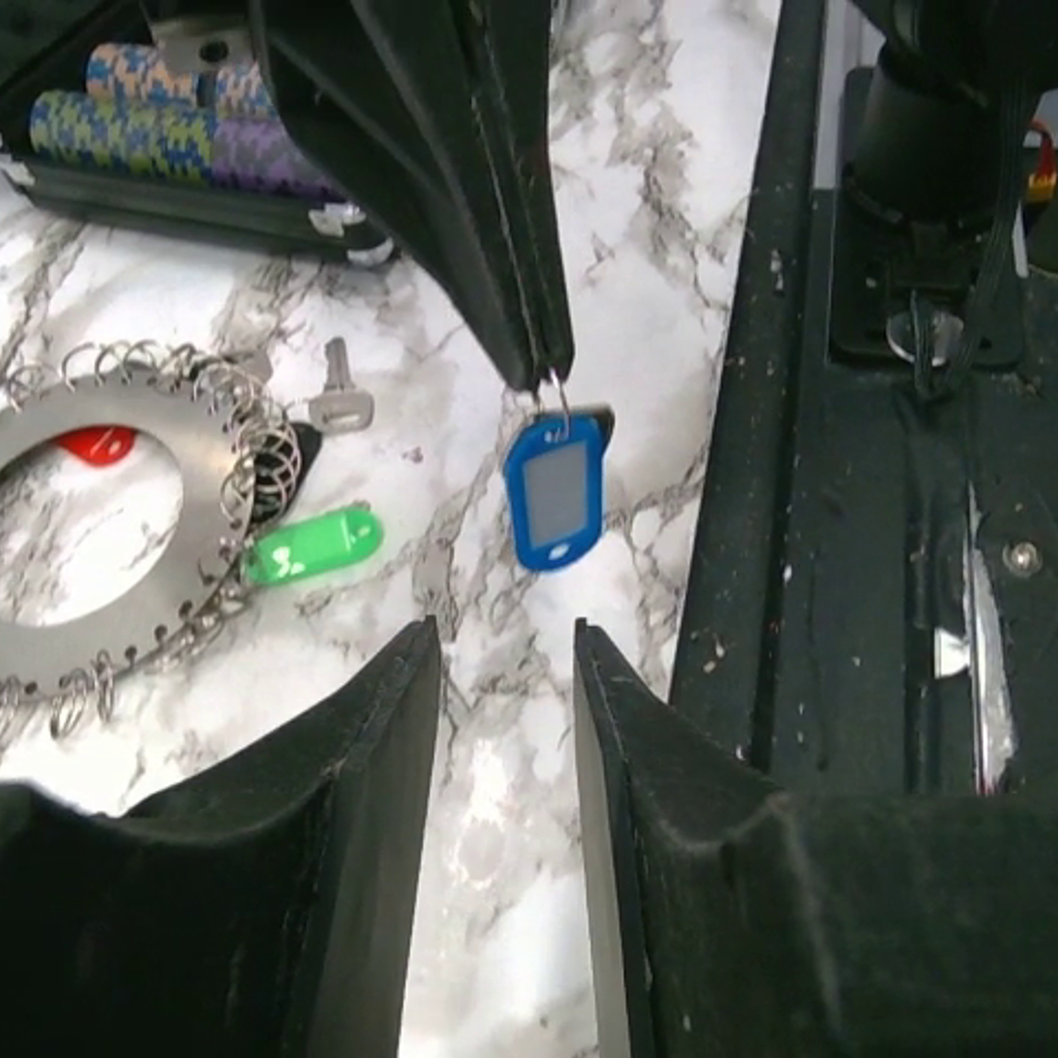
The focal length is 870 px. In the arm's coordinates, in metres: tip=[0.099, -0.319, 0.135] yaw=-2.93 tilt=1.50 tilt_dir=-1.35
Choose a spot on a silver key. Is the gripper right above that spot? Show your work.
Silver key: pixel (342, 408)
Where the gripper would land: (561, 847)
Error right in the picture ~ -0.083 m
Error up in the picture ~ 0.169 m
Picture right, in the arm's axes = (cos(yaw), sin(yaw)) = (cos(-2.93), sin(-2.93)) = (-0.978, -0.210)
Picture up, in the arm's axes = (-sin(yaw), cos(yaw)) = (0.210, -0.978)
Move = error right * picture right + error up * picture up = -0.083 * (-0.978, -0.210) + 0.169 * (0.210, -0.978) = (0.117, -0.148) m
Target = tip + move = (0.099, -0.319) + (0.117, -0.148) = (0.216, -0.467) m
Distance to move = sqrt(0.117**2 + (-0.148)**2) = 0.189 m
Lined up (within 0.02 m)? 0.189 >= 0.02, so no
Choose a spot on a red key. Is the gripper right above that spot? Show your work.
Red key: pixel (102, 446)
Where the gripper would land: (561, 847)
Error right in the picture ~ -0.180 m
Error up in the picture ~ 0.157 m
Picture right, in the arm's axes = (cos(yaw), sin(yaw)) = (cos(-2.93), sin(-2.93)) = (-0.978, -0.210)
Picture up, in the arm's axes = (-sin(yaw), cos(yaw)) = (0.210, -0.978)
Move = error right * picture right + error up * picture up = -0.180 * (-0.978, -0.210) + 0.157 * (0.210, -0.978) = (0.209, -0.116) m
Target = tip + move = (0.099, -0.319) + (0.209, -0.116) = (0.308, -0.435) m
Distance to move = sqrt(0.209**2 + (-0.116)**2) = 0.239 m
Lined up (within 0.02 m)? 0.239 >= 0.02, so no
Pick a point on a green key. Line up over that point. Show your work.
Green key: pixel (342, 538)
Where the gripper would land: (561, 847)
Error right in the picture ~ -0.076 m
Error up in the picture ~ 0.105 m
Picture right, in the arm's axes = (cos(yaw), sin(yaw)) = (cos(-2.93), sin(-2.93)) = (-0.978, -0.210)
Picture up, in the arm's axes = (-sin(yaw), cos(yaw)) = (0.210, -0.978)
Move = error right * picture right + error up * picture up = -0.076 * (-0.978, -0.210) + 0.105 * (0.210, -0.978) = (0.096, -0.087) m
Target = tip + move = (0.099, -0.319) + (0.096, -0.087) = (0.195, -0.406) m
Distance to move = sqrt(0.096**2 + (-0.087)**2) = 0.130 m
Lined up already (within 0.02 m)? 0.130 >= 0.02, so no
